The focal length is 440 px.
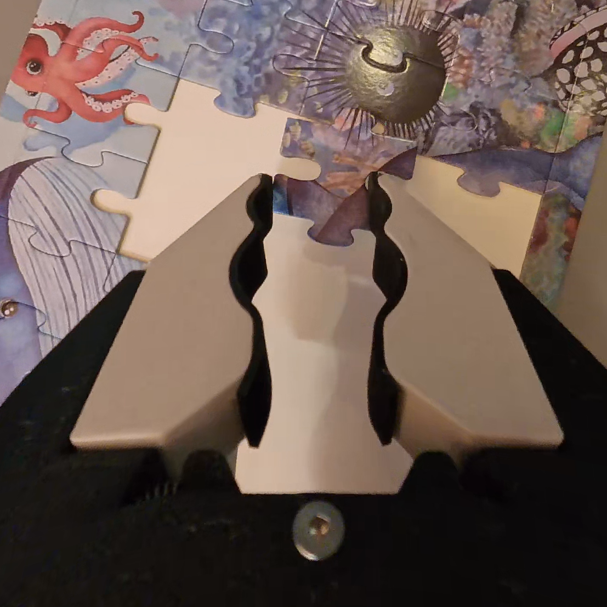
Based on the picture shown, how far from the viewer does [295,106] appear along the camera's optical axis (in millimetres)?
154

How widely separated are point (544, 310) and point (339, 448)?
0.325 feet

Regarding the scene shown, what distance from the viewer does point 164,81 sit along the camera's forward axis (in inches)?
6.16

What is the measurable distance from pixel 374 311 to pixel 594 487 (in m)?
0.102

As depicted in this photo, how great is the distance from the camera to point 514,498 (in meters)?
0.061

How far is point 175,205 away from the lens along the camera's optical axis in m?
0.160

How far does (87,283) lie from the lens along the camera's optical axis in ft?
0.539

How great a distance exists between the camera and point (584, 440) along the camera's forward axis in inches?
2.58

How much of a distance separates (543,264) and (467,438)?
11.4cm

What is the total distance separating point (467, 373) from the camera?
0.074 meters

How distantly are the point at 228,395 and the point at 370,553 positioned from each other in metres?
0.030

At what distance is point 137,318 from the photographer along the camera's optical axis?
87 millimetres

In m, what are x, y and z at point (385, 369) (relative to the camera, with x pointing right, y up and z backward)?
(0.014, -0.010, -0.077)

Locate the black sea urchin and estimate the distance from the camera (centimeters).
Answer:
(393, 72), 15.1 centimeters

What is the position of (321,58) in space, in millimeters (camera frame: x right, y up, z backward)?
(7, 93, -152)

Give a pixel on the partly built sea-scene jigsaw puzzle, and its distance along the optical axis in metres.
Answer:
(199, 21), 0.154 metres
